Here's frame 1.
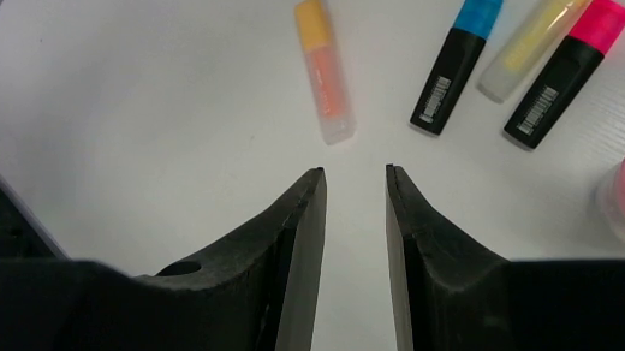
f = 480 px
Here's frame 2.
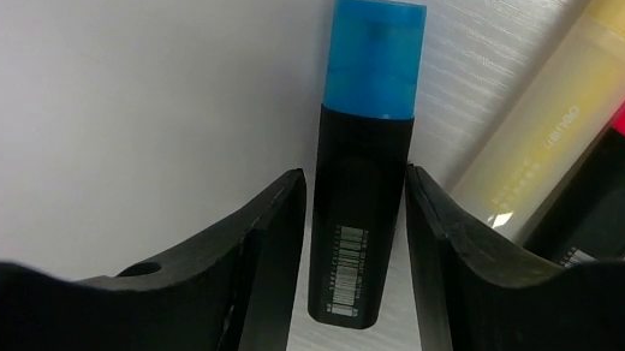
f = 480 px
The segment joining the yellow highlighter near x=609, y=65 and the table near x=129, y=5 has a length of 144 millimetres.
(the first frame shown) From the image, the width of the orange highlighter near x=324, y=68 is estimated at 25 millimetres.
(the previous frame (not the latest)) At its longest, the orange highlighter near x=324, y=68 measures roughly 116 millimetres.
